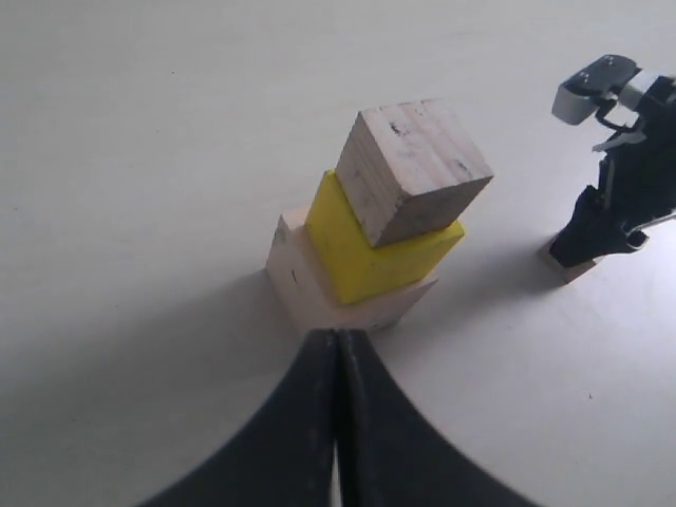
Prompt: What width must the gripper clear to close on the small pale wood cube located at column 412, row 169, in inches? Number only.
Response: 2.6

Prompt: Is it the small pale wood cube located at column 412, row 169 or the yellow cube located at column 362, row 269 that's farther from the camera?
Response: yellow cube

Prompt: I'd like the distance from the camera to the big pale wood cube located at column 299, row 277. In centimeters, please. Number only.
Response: 33.7

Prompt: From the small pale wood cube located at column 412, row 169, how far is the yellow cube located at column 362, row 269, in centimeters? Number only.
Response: 6.5

